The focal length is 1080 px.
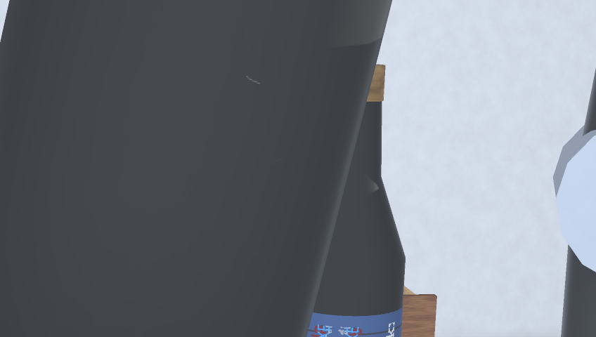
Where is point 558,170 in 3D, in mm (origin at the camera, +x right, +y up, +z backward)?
(157, -1, -652)

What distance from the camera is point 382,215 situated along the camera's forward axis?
1.674ft

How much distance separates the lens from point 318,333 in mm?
504

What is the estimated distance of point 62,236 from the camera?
204 mm

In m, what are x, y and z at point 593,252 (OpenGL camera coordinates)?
(0.163, -0.046, -0.594)

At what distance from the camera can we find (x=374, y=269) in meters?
0.501

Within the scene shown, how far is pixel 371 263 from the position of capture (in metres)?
0.500

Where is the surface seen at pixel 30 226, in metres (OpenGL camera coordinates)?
(-0.051, -0.011, -0.207)

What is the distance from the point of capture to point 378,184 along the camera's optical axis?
514mm

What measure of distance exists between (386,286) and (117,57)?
1.065 feet

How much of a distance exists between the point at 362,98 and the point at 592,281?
42.1 centimetres

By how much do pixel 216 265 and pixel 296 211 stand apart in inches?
0.81

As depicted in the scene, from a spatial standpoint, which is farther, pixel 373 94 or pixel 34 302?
pixel 373 94

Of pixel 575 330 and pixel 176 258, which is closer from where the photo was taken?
pixel 176 258

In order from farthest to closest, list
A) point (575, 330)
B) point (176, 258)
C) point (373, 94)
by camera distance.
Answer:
point (575, 330) → point (373, 94) → point (176, 258)

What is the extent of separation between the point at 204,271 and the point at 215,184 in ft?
0.056

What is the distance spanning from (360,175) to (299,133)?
298 mm

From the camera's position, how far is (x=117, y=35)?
200 mm

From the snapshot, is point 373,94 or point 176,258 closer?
point 176,258

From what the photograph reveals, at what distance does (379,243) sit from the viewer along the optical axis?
1.656 ft

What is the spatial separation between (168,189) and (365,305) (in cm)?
31.0

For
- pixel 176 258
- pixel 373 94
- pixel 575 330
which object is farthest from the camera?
pixel 575 330

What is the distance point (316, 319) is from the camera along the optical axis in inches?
19.81
